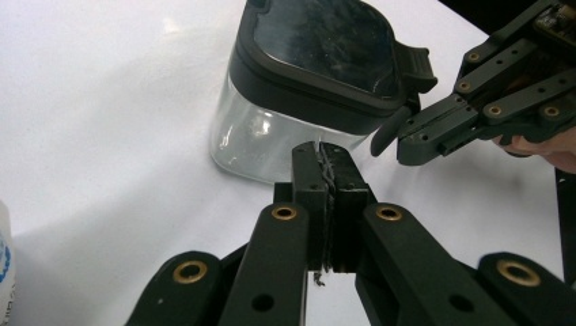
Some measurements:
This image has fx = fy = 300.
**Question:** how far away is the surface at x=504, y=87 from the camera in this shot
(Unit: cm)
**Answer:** 16.2 cm

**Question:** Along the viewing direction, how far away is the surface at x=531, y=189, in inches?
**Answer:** 11.1 in

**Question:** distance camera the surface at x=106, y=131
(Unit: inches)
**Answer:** 6.4 in

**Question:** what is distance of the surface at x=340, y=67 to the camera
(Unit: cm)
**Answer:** 12.5 cm

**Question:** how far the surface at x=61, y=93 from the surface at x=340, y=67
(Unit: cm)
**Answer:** 15.3 cm

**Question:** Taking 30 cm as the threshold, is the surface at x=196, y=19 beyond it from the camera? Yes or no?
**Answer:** no

